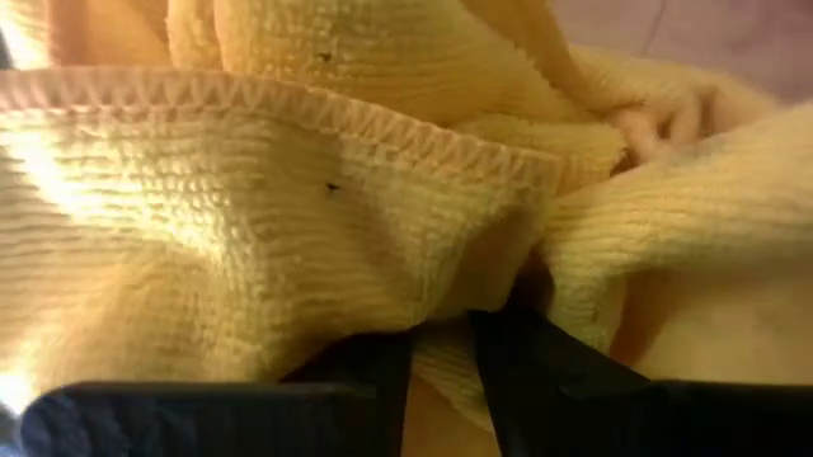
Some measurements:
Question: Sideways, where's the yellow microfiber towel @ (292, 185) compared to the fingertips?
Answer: I'd say 1.2 inches left.

